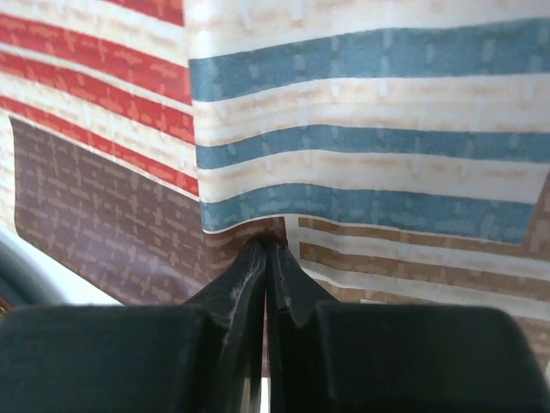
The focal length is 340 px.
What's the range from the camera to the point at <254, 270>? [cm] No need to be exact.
~10 centimeters

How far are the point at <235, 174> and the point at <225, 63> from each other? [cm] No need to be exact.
~4 centimeters

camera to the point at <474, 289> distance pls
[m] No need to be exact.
~0.12 meters

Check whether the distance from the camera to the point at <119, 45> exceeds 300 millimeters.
No

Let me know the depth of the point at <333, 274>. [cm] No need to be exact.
~14 centimeters

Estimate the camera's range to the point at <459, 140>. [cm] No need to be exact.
~10 centimeters

